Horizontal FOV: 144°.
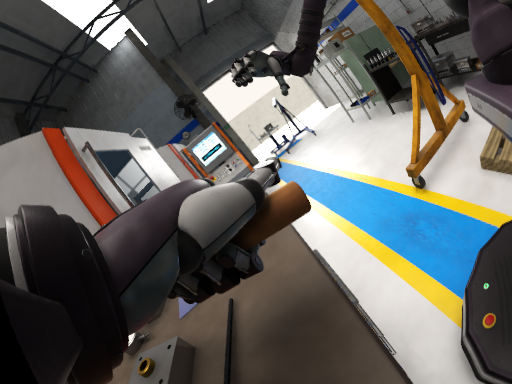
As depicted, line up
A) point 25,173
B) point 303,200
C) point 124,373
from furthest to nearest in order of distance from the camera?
point 25,173 > point 124,373 > point 303,200

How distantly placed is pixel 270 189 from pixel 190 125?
8.808 ft

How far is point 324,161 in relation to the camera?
301.1cm

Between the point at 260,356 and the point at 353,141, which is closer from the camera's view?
the point at 260,356

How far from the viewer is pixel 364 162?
81.85 inches

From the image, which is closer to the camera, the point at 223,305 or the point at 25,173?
the point at 223,305

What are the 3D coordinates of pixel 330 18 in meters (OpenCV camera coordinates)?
(1.974, -4.597, 3.777)

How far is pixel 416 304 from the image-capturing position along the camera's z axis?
0.63 m

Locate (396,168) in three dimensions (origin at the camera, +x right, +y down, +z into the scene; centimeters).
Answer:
(127.8, -21.4, 154.7)

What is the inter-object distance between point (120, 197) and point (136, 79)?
5.21 meters

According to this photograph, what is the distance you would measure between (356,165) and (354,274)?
1477 mm

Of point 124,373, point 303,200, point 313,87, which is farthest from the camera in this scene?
point 313,87

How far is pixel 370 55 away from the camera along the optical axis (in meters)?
2.71

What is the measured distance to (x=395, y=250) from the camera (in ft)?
3.18

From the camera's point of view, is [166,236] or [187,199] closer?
[166,236]

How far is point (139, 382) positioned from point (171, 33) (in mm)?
7968

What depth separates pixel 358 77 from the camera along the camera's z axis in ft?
10.71

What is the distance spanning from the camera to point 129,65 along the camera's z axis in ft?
13.74

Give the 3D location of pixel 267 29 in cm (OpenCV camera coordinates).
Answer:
(46.9, -663.3, 649.4)

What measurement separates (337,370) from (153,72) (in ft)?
19.84

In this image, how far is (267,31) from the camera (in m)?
6.68

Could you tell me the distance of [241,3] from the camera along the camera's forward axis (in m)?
6.03

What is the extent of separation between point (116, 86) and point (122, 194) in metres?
5.57
